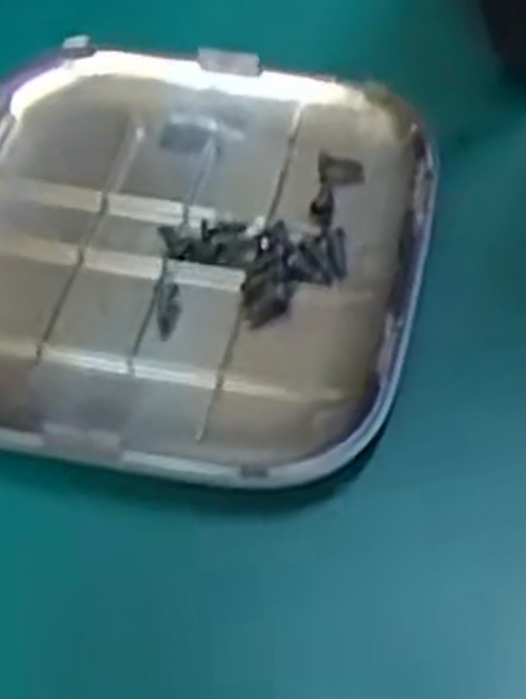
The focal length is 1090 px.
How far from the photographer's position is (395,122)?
16.6 cm

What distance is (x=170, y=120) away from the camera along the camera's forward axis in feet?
0.554

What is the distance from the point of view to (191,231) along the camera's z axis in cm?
15.5

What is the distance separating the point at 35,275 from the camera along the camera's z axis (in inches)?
6.04

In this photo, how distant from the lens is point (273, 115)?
0.169 metres

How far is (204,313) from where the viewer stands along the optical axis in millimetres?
149

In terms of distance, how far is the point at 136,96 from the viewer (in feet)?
0.555
